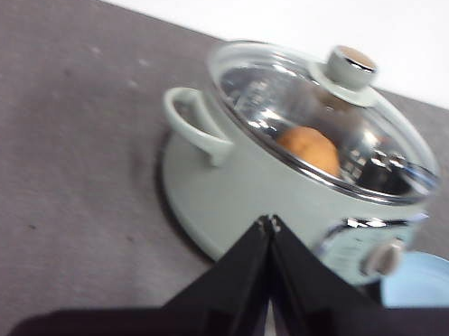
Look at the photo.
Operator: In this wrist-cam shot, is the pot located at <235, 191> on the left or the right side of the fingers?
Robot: left
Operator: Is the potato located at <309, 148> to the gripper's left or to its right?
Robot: right
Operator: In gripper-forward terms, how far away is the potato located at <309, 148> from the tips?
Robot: 9.2 inches
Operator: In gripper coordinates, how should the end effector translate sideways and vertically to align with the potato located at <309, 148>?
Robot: right by 1.5 inches and down by 2.4 inches
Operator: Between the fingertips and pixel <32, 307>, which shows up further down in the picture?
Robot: pixel <32, 307>
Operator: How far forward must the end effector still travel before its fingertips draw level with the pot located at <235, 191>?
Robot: 6.2 inches
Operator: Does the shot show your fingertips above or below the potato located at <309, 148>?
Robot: below
